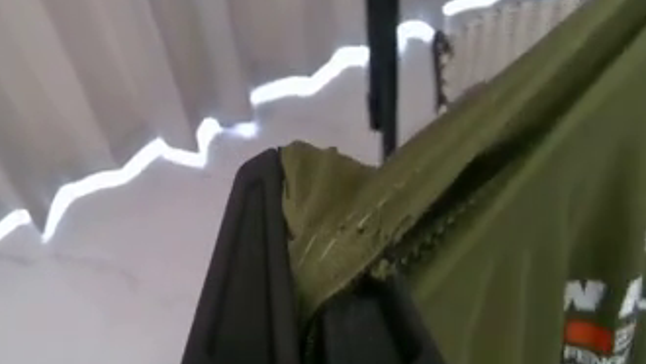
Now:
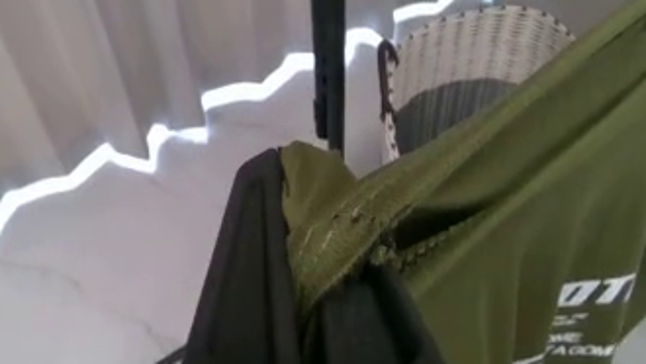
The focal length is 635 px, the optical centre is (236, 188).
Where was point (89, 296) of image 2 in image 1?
[142, 288]
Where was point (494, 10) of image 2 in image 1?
[551, 1]
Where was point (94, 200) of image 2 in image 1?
[146, 194]
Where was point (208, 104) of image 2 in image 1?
[257, 100]
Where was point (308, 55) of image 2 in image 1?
[359, 48]
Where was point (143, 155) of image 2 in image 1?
[194, 150]
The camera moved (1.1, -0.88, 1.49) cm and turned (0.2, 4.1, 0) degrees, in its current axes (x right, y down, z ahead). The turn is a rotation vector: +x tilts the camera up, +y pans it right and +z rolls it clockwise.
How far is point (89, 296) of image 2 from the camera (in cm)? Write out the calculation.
Match in image 1: (142, 288)
Lens distortion: small
With the camera's turn undone = (142, 288) rotated by (-0.2, -4.1, 0) degrees = (95, 292)
Shift in x = 95 - 89 = 6 px, too small to triangulate
Estimated depth ≈ 133.8 cm
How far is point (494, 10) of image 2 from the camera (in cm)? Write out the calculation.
Match in image 1: (551, 1)
Lens distortion: small
With the camera's turn undone = (551, 1) rotated by (-0.2, -4.1, 0) degrees = (496, 9)
Shift in x = 496 - 494 = 2 px, too small to triangulate
Estimated depth ≈ 110.1 cm
